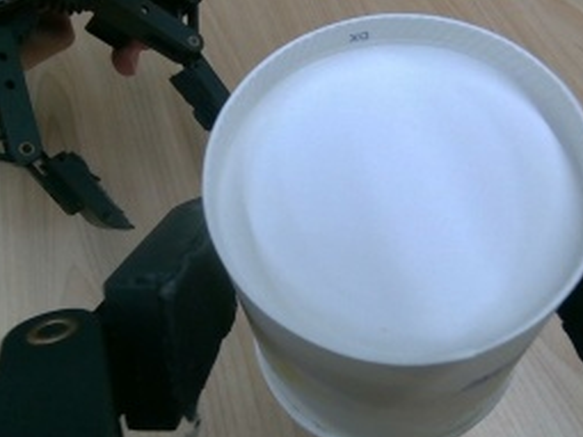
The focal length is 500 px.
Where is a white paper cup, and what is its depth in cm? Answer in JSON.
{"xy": [405, 181], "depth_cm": 8.1}
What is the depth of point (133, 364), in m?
0.071
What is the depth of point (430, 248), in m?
0.076
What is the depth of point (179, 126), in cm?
30.6
